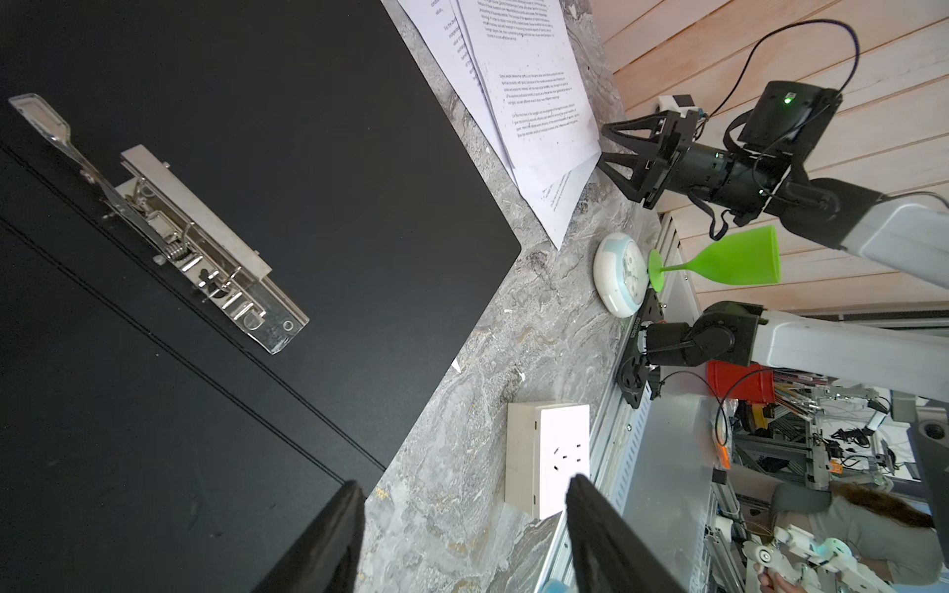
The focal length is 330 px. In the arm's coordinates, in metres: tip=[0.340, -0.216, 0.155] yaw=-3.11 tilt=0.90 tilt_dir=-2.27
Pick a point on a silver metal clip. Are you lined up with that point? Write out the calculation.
Silver metal clip: pixel (153, 200)
Where the gripper would land if lowered vertically: (309, 427)
Offset right in the image ≈ -0.080 m
Offset up in the image ≈ 0.105 m
Image right, in the arm's axes = (cos(yaw), sin(yaw)) = (cos(-3.11), sin(-3.11)) = (-1.000, -0.032)
Image up, in the arm's axes = (-sin(yaw), cos(yaw)) = (0.032, -1.000)
Move = offset right × image right + offset up × image up = -0.080 × (-1.000, -0.032) + 0.105 × (0.032, -1.000) = (0.083, -0.102) m
Target = tip + move = (0.340, -0.216) + (0.083, -0.102) = (0.423, -0.318) m
Length of the move = √(0.083² + (-0.102)²) = 0.132 m
Lined up (within 0.02 m)? 0.132 ≥ 0.02, so no
